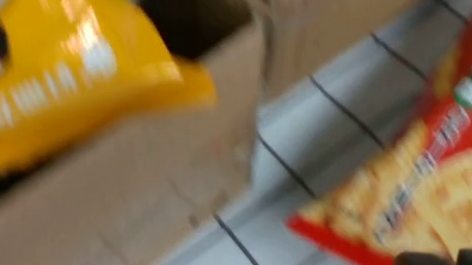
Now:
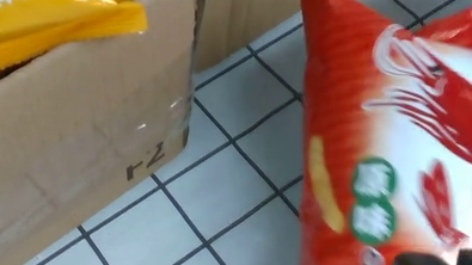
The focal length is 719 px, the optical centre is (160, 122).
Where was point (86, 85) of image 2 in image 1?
[151, 154]
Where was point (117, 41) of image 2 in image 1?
[183, 110]
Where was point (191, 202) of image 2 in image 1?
[256, 242]
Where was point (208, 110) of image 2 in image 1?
[269, 142]
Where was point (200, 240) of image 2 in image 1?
out of view
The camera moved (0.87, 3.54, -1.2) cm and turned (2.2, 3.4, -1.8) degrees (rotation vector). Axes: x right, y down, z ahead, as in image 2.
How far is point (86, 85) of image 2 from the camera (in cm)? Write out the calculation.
In image 1: (151, 154)
Lens distortion: small
With the camera's turn undone = (151, 154) rotated by (-2.2, -3.4, 1.8) degrees = (107, 181)
Shift in y = 181 - 85 = 96 px
Pixels from centre = 181 - 122 = 59 px
Depth = (focal length * move down - pixels from centre * move ahead) / shift = (719 * 3.54 - 59 * (-1.2)) / 96 = (2545.26 - (-70.8)) / 96 = 2616.06 / 96 = 27.3 cm
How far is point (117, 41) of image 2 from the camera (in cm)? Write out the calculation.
In image 1: (183, 110)
Lens distortion: small
With the camera's turn undone = (183, 110) rotated by (-2.2, -3.4, 1.8) degrees = (140, 138)
Shift in y = 138 - 41 = 97 px
Pixels from centre = 138 - 122 = 16 px
Depth = (focal length * move down - pixels from centre * move ahead) / shift = (719 * 3.54 - 16 * (-1.2)) / 97 = (2545.26 - (-19.2)) / 97 = 2564.46 / 97 = 26.4 cm
